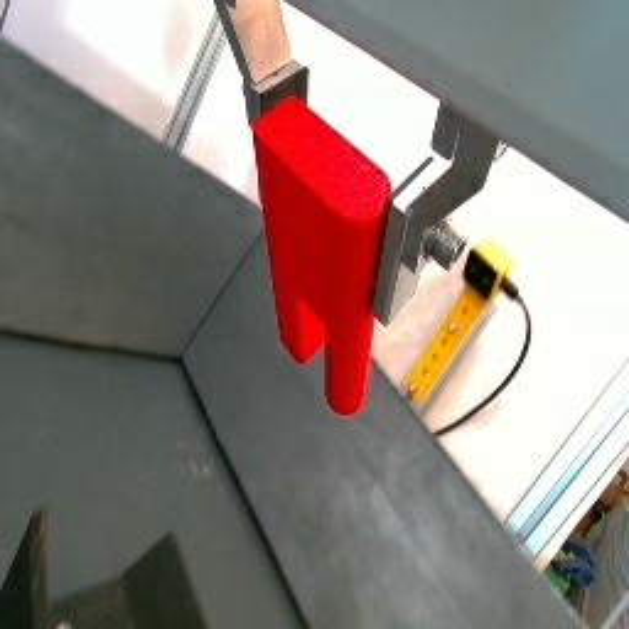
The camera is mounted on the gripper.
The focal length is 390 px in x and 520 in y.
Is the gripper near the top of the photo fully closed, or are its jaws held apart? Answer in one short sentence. Its jaws are held apart by the object between them, so it isn't fully closed.
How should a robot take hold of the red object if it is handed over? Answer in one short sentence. Grip it by the free lower part, away from the metal jaws, and hold it firmly before they let go.
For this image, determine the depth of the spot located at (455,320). 49.6 centimeters
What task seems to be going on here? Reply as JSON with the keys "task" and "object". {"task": "holding an object in a gripper above a grey bin, perhaps to pick or place it", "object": "red two-pronged piece"}
